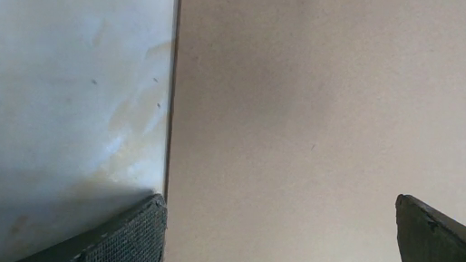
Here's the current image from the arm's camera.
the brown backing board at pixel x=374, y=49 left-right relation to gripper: Right.
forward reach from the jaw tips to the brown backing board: 6.2 cm.
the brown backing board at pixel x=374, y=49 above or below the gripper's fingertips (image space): Above.
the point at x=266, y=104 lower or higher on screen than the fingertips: Higher.
